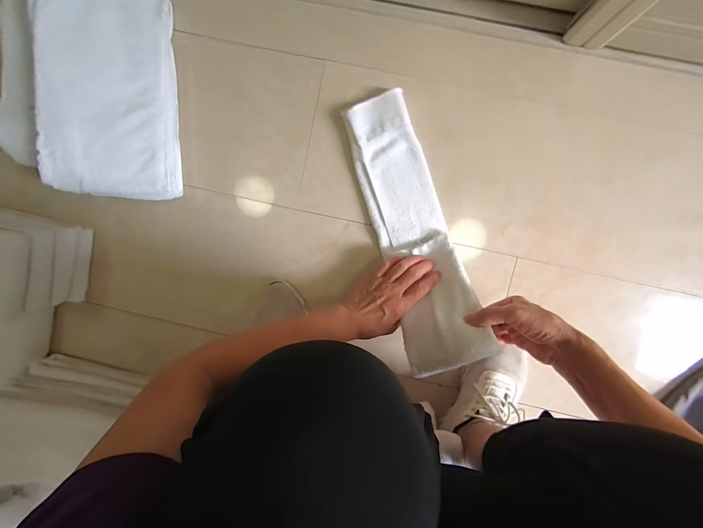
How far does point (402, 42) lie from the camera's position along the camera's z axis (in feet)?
1.658

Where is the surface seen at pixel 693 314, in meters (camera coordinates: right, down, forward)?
(0.640, 0.095, 0.559)

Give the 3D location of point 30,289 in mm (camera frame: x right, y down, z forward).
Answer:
(-531, 43, 495)

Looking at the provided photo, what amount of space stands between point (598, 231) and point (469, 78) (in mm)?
344

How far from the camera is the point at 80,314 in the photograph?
0.565 m

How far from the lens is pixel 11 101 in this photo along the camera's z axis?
512 mm

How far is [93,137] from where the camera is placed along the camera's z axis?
1.531 ft

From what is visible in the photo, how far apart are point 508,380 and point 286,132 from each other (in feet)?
1.886

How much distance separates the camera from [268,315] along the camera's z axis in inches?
21.76

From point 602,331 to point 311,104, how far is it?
0.664m

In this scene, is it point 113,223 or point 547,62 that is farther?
point 113,223

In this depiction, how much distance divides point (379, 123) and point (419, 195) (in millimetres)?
138

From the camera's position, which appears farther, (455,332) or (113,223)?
(113,223)

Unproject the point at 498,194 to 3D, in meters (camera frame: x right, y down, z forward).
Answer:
(0.254, -0.121, 0.517)

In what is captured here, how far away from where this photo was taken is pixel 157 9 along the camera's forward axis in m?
0.489

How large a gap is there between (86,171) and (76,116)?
3.14 inches

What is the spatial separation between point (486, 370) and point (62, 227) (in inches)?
30.56

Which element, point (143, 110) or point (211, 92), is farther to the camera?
point (211, 92)

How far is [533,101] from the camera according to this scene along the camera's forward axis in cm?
50.6

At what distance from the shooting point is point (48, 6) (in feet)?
1.390

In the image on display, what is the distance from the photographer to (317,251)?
0.546 m
